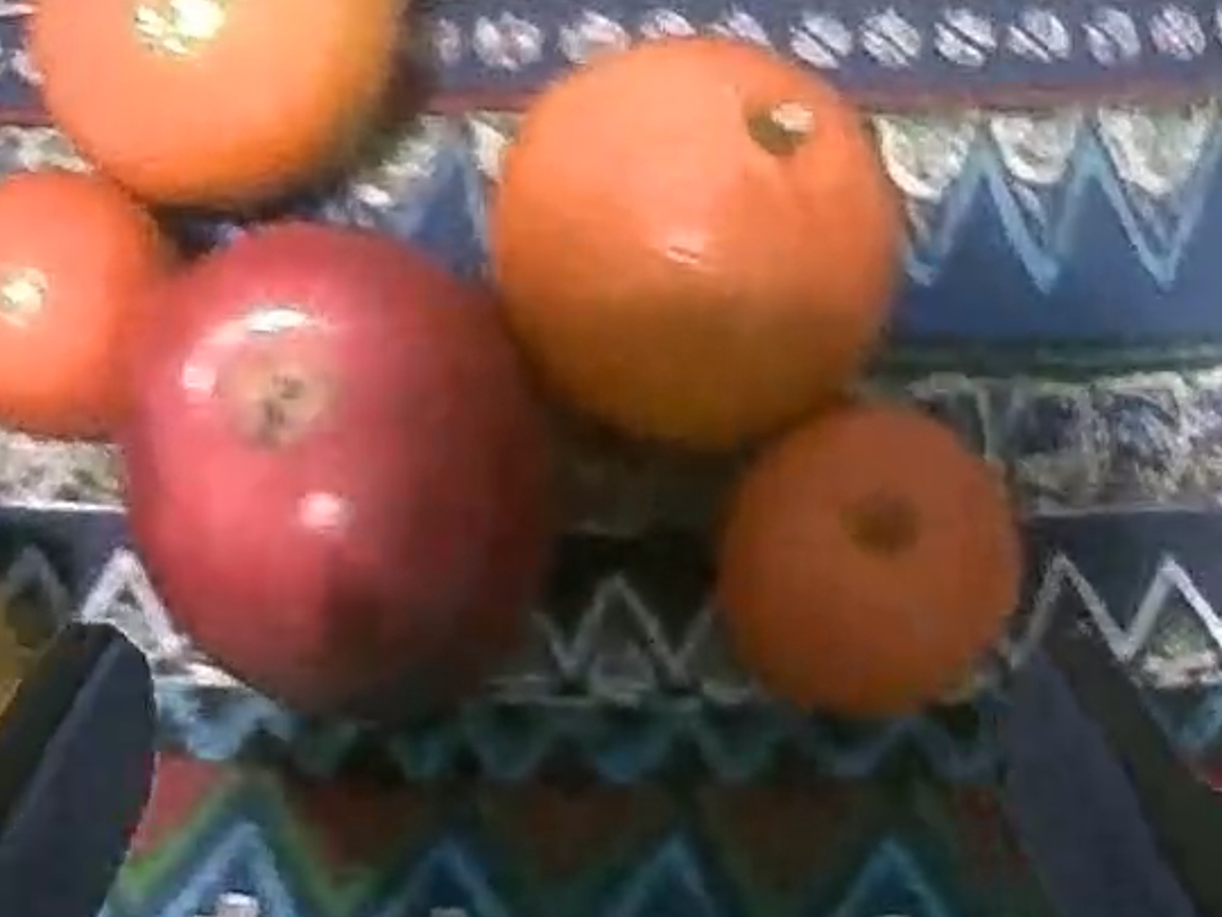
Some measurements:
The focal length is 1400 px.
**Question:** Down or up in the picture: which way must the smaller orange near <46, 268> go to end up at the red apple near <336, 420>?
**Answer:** Down

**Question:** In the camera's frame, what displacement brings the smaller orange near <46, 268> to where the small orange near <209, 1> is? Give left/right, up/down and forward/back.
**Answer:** 2.7 centimeters right / 4.3 centimeters up / 0.0 centimeters forward

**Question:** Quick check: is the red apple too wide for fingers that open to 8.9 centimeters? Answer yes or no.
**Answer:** No

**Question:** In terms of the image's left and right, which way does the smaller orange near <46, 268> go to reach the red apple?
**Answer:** Right

